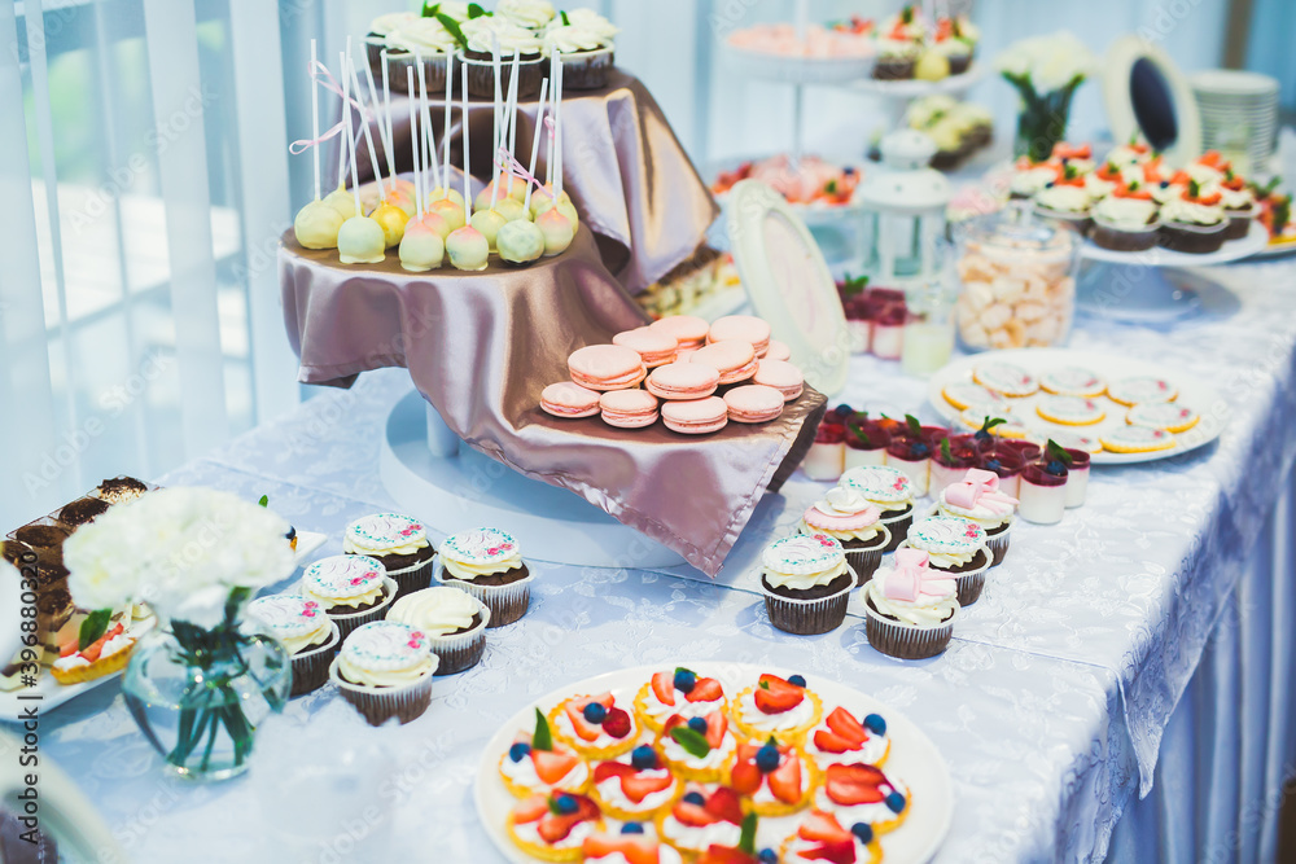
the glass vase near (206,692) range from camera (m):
1.13
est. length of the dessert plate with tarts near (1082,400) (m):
0.26
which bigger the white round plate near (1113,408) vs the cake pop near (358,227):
white round plate
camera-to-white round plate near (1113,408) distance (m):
1.64
